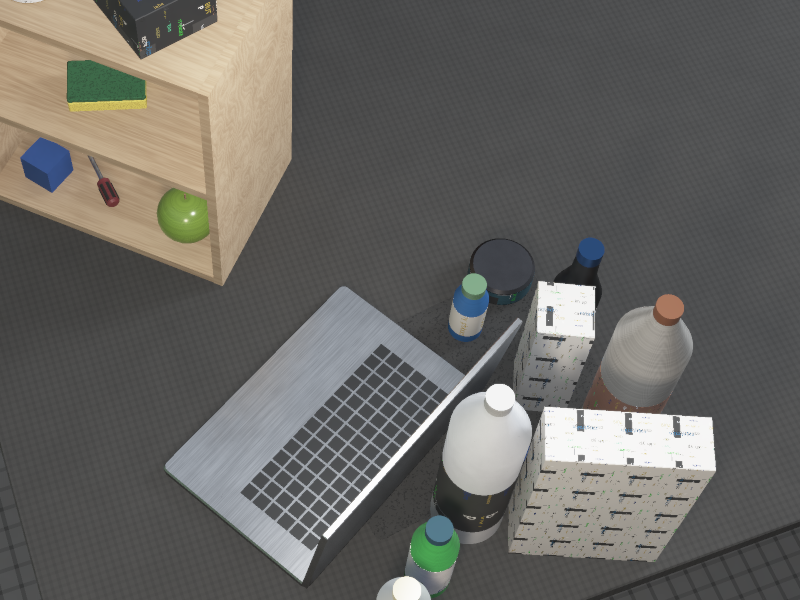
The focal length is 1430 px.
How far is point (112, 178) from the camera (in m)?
1.899
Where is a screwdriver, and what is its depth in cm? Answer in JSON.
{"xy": [105, 187], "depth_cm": 187.0}
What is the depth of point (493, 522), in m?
1.653
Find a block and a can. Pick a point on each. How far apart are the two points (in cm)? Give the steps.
Block: at (47, 164), depth ≈ 185.0 cm
Can: at (503, 269), depth ≈ 184.5 cm
Gap in the image plane ≈ 60.4 cm
Depth gap = 185.0 - 184.5 = 0.5 cm
Total distance = √(gap in the image plane² + depth gap²) = √(60.4² + 0.5²) = 60.4 cm
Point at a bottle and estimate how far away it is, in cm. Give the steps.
Location: (469, 308)
Opposite edges: (452, 303), (486, 311)
Size in pixels = √((486 - 452)² + (311 - 303)²) = 35 px
Real size ≈ 4.3 cm
Distance = focal length × real size / size in pixels = 1430 × 4.3 / 35 = 175.7 cm
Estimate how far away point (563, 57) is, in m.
2.069
